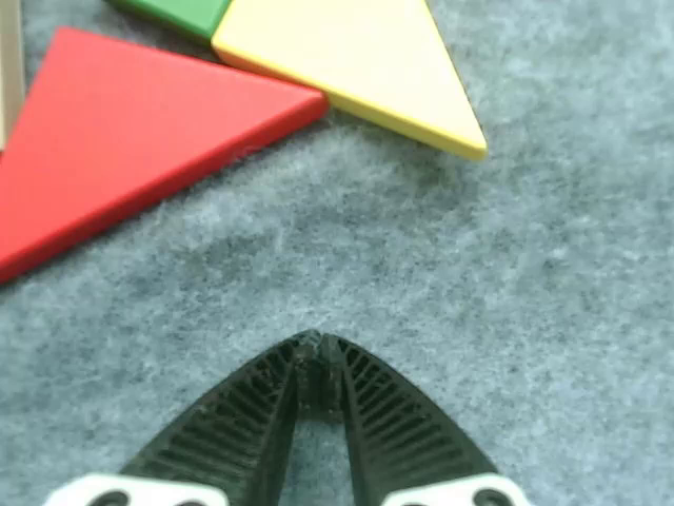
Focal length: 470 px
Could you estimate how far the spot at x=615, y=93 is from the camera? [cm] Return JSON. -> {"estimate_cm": 11.6}
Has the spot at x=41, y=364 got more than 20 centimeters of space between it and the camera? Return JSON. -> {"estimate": false}
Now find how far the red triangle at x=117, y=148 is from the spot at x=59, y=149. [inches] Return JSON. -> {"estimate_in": 0.5}
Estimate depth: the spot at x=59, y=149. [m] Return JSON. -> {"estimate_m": 0.111}
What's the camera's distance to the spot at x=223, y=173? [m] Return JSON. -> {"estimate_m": 0.117}
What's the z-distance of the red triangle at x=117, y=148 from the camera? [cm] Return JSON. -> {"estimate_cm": 11.0}
